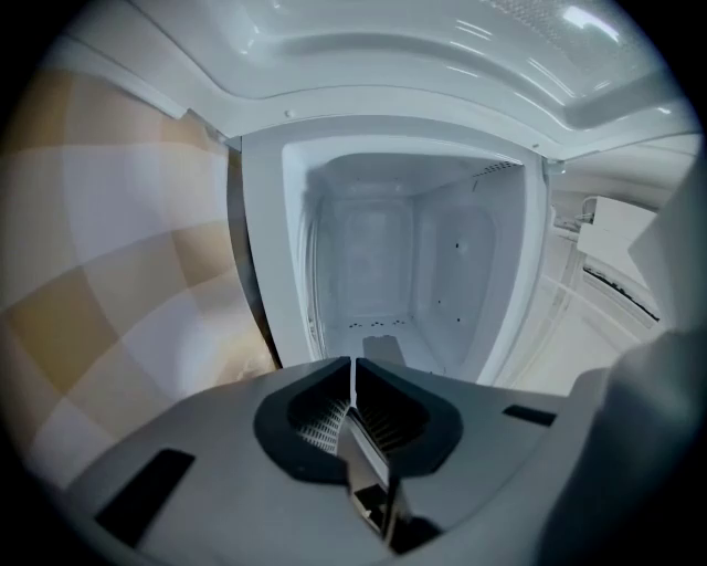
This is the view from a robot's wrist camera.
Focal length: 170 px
ok so the surface at (289, 353) and the surface at (375, 266), which one is further away from the camera in this shot

The surface at (375, 266)

ok so the surface at (403, 311) and the surface at (369, 345), which one is further away from the camera in this shot

The surface at (403, 311)

ok so the surface at (280, 331) and the surface at (289, 156), which one is further away from the camera in this shot

The surface at (280, 331)

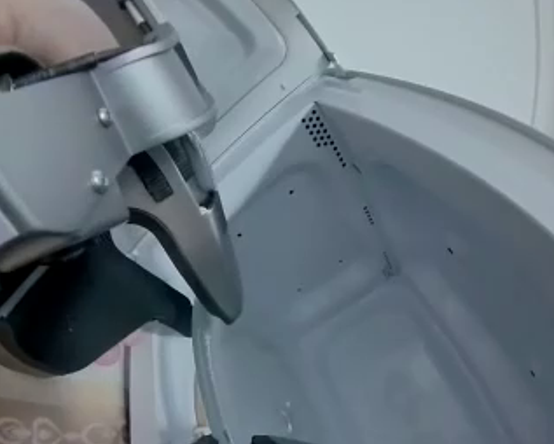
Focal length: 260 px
ok so the surface at (313, 226) and the surface at (380, 184), which one is further away from the camera in this shot

The surface at (313, 226)

ok so the surface at (317, 165) and the surface at (441, 333), which one is further away from the camera in this shot

The surface at (441, 333)

ok so the surface at (152, 429) and the surface at (359, 425), which one is further away from the camera in this shot

The surface at (359, 425)

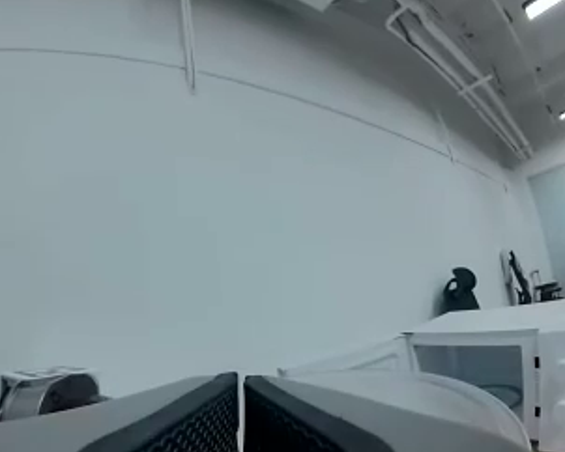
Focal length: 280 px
ok so the surface at (457, 60) and the surface at (453, 17), which one is further away from the camera in this shot

The surface at (453, 17)

ok so the surface at (169, 43) and the surface at (290, 30), which one is further away from the camera in this shot

The surface at (290, 30)

ok so the surface at (229, 165) and the surface at (333, 215), which one is further away from the camera in this shot

The surface at (333, 215)

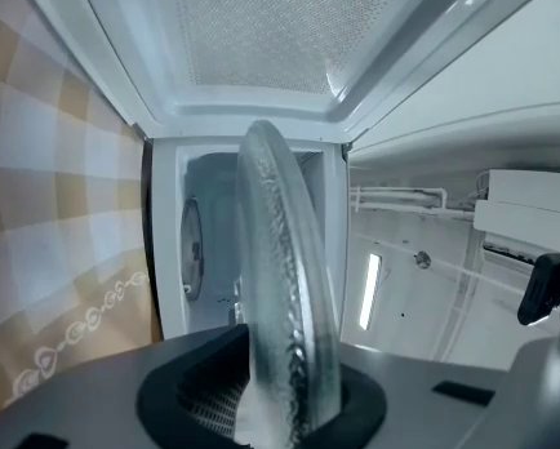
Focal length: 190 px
ok so the surface at (182, 110) and the surface at (350, 316), which one is further away from the camera in this shot

The surface at (350, 316)

ok so the surface at (378, 192) and the surface at (80, 269), which one is further away from the camera in this shot

The surface at (378, 192)

ok so the surface at (380, 181) and the surface at (381, 214), which one is further away from the camera in this shot

The surface at (381, 214)

